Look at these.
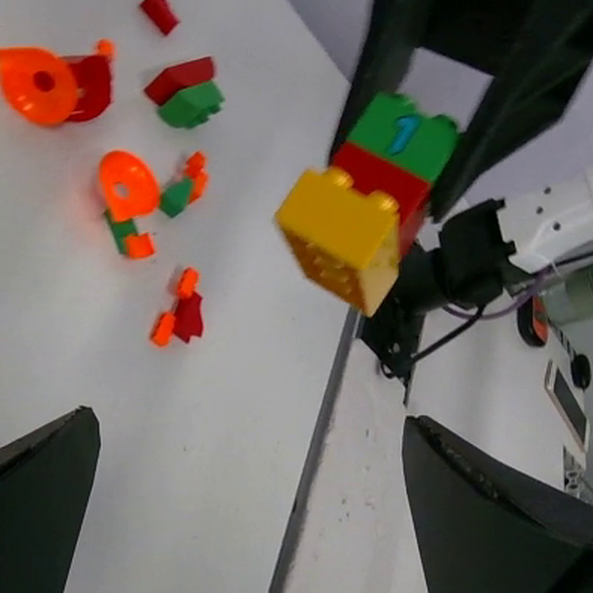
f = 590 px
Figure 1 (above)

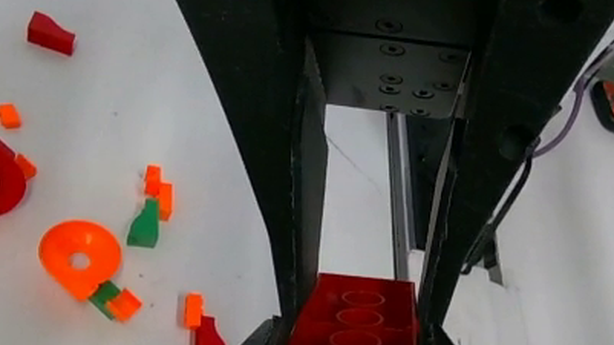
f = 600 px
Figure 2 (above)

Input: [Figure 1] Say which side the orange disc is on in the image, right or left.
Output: left
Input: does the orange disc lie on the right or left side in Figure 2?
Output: left
